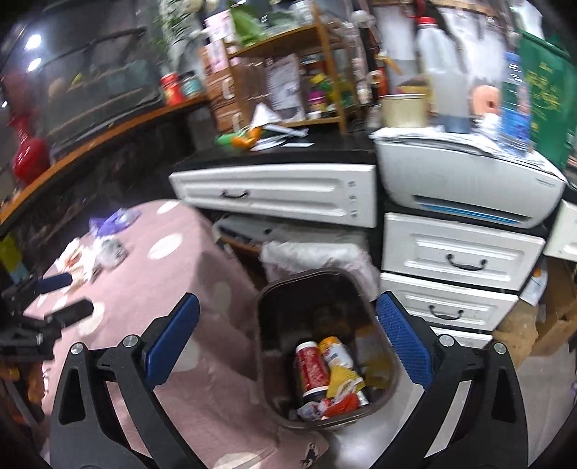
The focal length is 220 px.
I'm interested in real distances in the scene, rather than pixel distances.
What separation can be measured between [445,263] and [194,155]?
0.959 metres

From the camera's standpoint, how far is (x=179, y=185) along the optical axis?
2.624 ft

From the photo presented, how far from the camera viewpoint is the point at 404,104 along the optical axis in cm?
34.0

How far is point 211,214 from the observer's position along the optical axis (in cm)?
100.4

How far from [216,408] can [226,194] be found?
58.2 centimetres

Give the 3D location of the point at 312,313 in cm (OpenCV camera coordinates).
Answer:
(5.6, 19.4, 51.3)

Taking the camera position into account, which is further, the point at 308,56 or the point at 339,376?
the point at 308,56

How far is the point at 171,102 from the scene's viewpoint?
0.767m

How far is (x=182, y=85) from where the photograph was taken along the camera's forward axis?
76.5 centimetres

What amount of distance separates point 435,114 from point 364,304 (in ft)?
1.261

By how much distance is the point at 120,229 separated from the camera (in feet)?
1.469

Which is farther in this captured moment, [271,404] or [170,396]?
[271,404]

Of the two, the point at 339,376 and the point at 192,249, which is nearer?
the point at 192,249

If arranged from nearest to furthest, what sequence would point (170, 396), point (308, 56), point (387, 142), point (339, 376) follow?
1. point (170, 396)
2. point (387, 142)
3. point (339, 376)
4. point (308, 56)

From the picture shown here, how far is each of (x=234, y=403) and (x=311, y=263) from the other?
0.426 metres

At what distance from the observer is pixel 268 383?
0.990 ft

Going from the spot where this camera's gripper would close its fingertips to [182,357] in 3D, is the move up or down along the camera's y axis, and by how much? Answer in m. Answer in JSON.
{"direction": "down", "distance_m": 0.091}

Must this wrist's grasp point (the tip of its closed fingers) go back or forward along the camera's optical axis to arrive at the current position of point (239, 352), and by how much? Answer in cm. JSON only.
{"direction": "forward", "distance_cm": 16.8}

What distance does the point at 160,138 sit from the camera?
122.1 cm

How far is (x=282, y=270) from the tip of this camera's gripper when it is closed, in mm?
562

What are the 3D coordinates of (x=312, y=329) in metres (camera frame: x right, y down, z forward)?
(0.063, 0.259, 0.560)

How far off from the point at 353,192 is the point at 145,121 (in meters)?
0.824

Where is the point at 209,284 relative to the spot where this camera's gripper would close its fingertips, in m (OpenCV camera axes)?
(-0.108, 0.032, 0.149)

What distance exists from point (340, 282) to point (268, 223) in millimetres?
469

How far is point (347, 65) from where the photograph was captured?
22.12 inches

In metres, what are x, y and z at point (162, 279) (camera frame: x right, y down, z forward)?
(-0.174, 0.063, 0.262)

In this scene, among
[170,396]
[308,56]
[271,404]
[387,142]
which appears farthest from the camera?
[308,56]
